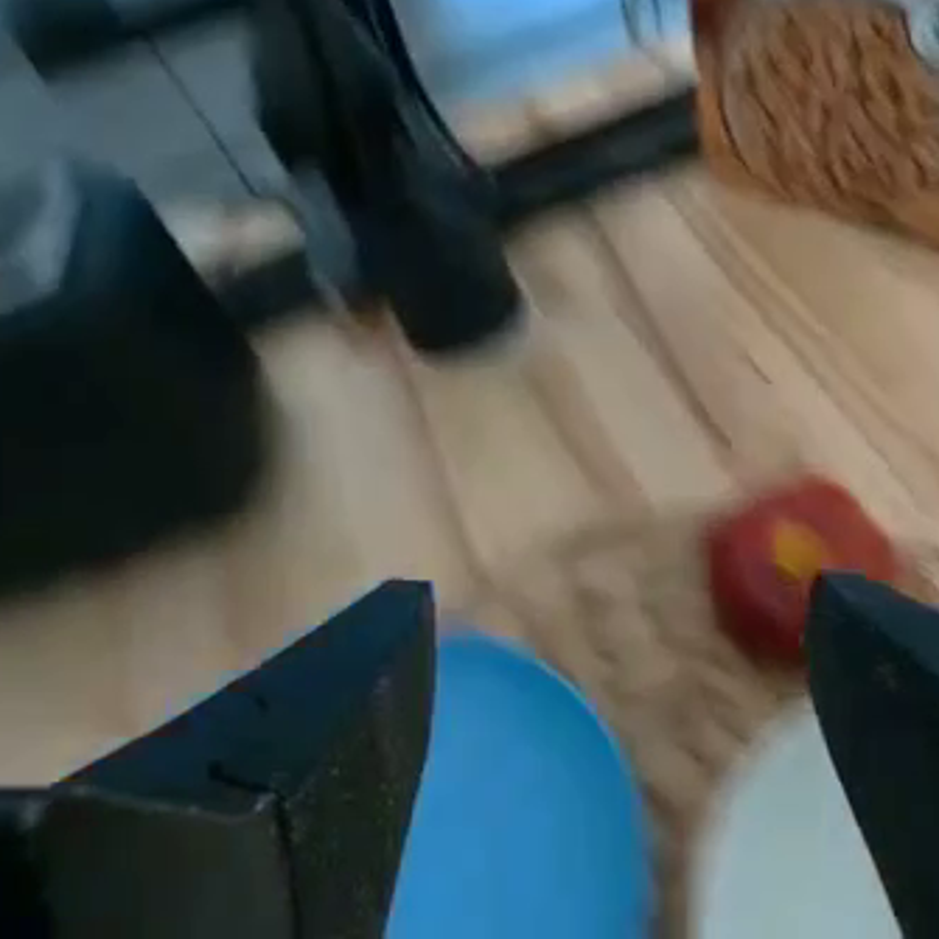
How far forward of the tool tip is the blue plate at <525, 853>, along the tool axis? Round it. Approx. 0.17m
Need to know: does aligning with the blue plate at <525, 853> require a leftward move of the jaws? Yes
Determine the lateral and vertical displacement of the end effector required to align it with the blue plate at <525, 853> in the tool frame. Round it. 0.02m to the left / 0.21m down
